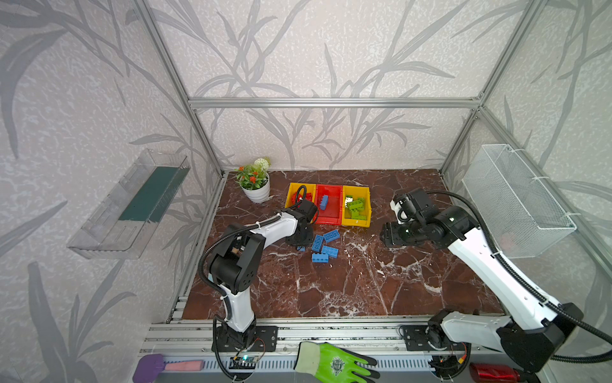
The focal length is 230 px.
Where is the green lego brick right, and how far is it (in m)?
(355, 215), 1.028 m
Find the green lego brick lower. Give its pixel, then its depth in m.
(356, 206), 1.043 m
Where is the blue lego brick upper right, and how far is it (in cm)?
(332, 236), 96.7 cm
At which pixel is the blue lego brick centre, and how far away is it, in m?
(332, 252), 0.933 m
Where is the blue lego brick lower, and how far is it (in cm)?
(316, 258), 90.4 cm
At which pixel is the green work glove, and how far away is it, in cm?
(311, 356), 71.1 cm
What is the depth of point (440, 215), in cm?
50.3
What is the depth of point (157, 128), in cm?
81.7
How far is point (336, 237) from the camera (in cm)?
97.1
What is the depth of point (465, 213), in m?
0.50
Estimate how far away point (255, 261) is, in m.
0.51
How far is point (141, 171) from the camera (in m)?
0.73
